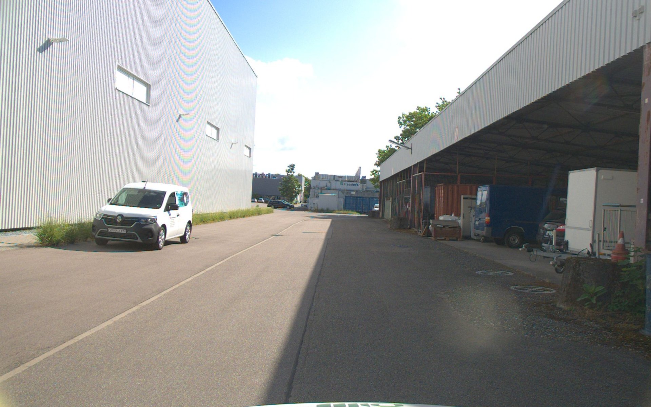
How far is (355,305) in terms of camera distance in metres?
8.25

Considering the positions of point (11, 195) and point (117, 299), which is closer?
point (117, 299)

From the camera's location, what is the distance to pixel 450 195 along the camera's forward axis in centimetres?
2825

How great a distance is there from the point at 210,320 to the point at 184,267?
5.50m

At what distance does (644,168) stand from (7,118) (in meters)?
16.1

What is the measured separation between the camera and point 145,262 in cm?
1269

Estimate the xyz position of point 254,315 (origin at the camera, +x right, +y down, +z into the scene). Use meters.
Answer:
(-1.04, 1.49, 7.42)

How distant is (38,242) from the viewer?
14.0 meters

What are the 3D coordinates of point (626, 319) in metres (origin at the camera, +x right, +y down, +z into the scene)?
(3.94, 1.51, 7.29)

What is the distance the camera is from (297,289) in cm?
975

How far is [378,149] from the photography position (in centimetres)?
7174

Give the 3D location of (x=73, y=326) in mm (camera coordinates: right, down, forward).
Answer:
(-3139, 1464, 6671)

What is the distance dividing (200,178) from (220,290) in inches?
1180

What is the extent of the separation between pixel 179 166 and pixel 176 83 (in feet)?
15.6

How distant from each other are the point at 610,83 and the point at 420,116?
2041 inches

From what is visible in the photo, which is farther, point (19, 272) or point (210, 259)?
point (210, 259)

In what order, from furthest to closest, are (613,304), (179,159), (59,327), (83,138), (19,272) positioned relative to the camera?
1. (179,159)
2. (83,138)
3. (19,272)
4. (613,304)
5. (59,327)

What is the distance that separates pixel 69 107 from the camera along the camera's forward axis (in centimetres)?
1948

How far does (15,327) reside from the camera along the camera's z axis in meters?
6.39

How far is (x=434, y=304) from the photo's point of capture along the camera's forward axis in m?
8.46

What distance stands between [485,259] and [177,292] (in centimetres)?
948

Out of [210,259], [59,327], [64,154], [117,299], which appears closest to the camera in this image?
[59,327]

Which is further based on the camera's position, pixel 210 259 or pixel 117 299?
pixel 210 259
